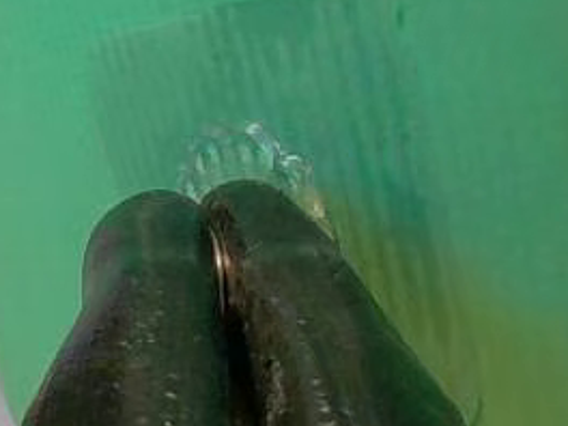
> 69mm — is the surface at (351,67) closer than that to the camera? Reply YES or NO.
NO
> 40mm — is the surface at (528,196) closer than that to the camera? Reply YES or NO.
NO
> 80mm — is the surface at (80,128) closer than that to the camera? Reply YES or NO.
NO
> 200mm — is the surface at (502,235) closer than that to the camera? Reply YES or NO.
YES
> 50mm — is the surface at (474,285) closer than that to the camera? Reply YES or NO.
NO
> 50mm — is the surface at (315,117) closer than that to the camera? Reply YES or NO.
NO
